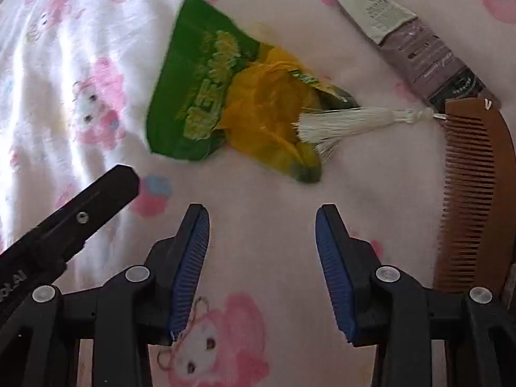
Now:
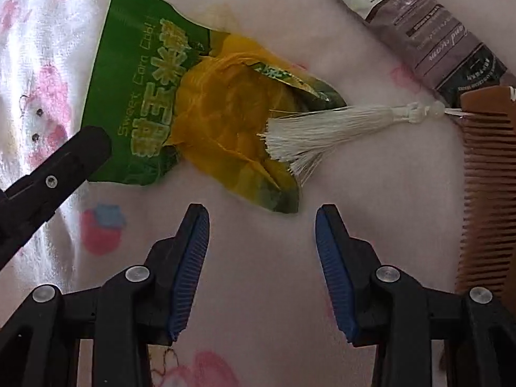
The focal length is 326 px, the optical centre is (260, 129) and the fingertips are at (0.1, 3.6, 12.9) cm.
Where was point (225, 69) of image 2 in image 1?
[272, 72]
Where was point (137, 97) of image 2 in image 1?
[195, 89]
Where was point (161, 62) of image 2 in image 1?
[215, 64]
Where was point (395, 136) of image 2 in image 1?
[395, 132]
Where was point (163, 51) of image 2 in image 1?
[217, 55]
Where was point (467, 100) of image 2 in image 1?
[451, 107]
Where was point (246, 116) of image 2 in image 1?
[284, 110]
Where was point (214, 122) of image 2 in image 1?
[261, 111]
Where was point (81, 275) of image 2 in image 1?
[126, 235]
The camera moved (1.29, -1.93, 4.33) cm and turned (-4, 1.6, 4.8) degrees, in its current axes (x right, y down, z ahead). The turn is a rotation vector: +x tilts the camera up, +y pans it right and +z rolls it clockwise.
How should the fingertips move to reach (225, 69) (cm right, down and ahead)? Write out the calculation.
Match in image 1: (272, 72)
Lens distortion: small
With the camera's turn undone = (272, 72) rotated by (4, -1.6, -4.8) degrees = (257, 48)
Parallax in x = 257 - 225 = 32 px
Pixels from centre = 257 - 260 = -3 px
Depth = (focal length * move right - pixels from centre * move ahead) / parallax = (326 * 1.29 - (-3) * 4.33) / 32 = (420.54 - (-12.99)) / 32 = 433.53 / 32 = 13.5 cm
Right of the camera = (x - centre x) * depth / focal length = (225 - 260) * 13.5 / 326 = -1.4 cm
Down from the camera = (y - centre y) * depth / focal length = (69 - 129) * 13.5 / 326 = -2.5 cm
Offset = (right, down, depth) - fingertips = (-1.4, -2.5, 13.5) - (0.1, 3.6, 12.9) = (-1.5, -6.1, 0.6) cm
Would the fingertips close on that exact spot? no
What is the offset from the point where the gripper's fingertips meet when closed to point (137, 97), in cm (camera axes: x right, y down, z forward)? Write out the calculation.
Match in image 1: (195, 89)
Lens distortion: too large to triangulate
Depth by eye ≈ 15.3 cm
Right of the camera ≈ -6.1 cm
Down from the camera ≈ -1.6 cm
Offset = (right, down, depth) - fingertips = (-6.1, -1.6, 15.3) - (0.1, 3.6, 12.9) = (-6.2, -5.2, 2.4) cm
Would the fingertips close on that exact spot? no
